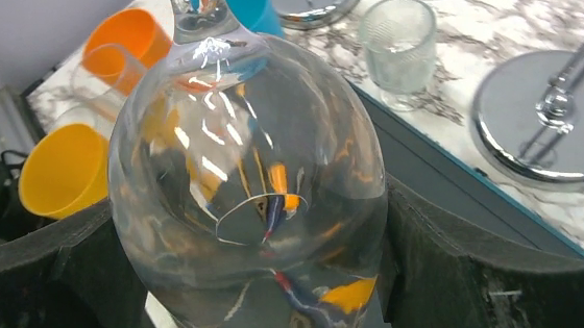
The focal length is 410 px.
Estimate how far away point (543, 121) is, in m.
0.385
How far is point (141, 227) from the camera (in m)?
0.079
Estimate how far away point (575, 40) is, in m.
0.428
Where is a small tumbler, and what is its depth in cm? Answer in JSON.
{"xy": [397, 29], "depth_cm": 40.0}
